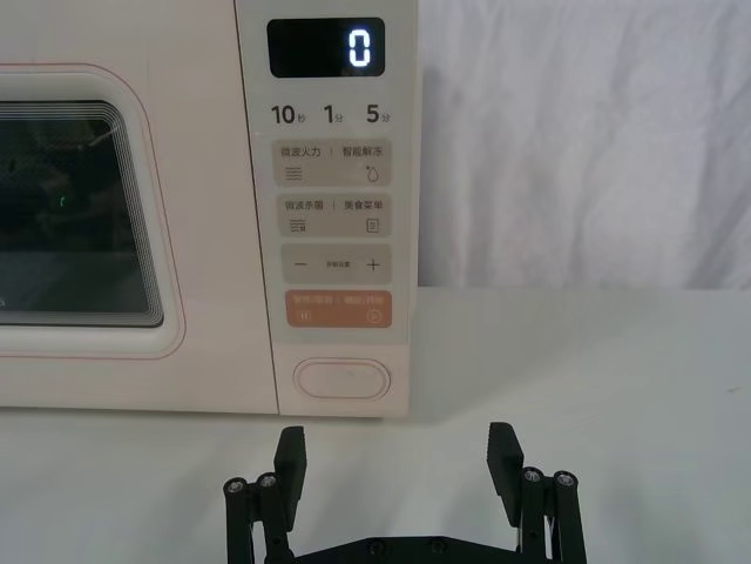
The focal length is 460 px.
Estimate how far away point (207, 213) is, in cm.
24.0
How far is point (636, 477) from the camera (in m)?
0.26
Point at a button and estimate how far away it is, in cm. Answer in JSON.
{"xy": [342, 378], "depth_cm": 27.6}
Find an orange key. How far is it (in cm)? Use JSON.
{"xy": [338, 313], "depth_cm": 25.8}
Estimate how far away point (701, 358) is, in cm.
37.2
